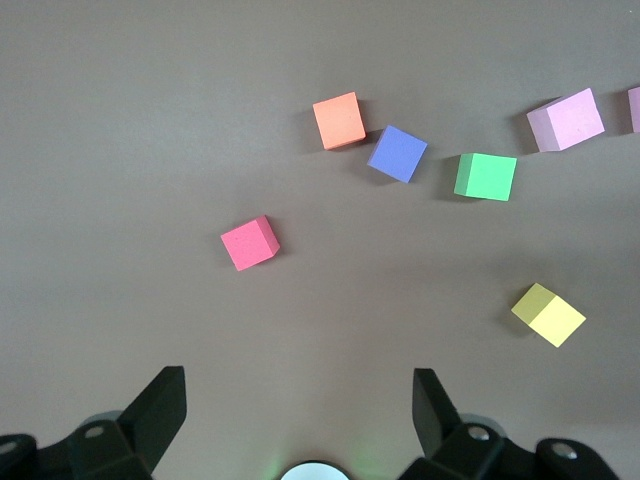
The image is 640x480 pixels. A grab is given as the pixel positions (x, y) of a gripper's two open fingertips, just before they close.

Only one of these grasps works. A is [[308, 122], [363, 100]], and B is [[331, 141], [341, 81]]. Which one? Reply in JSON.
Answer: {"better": "A", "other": "finger_hits_object"}

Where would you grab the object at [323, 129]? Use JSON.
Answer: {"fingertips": [[313, 132], [366, 115]]}

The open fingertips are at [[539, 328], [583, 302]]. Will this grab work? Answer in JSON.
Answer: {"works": false, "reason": "finger_hits_object"}

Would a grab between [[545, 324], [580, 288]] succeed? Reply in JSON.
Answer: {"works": false, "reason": "finger_hits_object"}

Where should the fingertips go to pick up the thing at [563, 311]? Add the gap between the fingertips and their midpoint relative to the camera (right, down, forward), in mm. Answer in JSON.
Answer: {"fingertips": [[527, 328], [562, 295]], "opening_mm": 74, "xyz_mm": [350, 108, 607]}

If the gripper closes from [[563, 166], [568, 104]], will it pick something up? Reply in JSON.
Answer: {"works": false, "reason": "finger_hits_object"}

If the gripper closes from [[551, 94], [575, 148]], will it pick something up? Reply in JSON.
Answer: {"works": true}

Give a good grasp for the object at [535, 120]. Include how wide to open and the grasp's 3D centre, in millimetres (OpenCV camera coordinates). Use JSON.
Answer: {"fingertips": [[559, 91], [566, 151]], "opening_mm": 85, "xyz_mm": [342, -175, 549]}

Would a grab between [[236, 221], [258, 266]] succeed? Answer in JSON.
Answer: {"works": true}

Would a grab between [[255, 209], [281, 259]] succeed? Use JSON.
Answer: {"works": true}

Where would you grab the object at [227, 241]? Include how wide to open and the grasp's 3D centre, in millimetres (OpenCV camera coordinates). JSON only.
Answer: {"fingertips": [[243, 217], [267, 262]], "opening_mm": 79, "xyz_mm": [-105, -6, 603]}

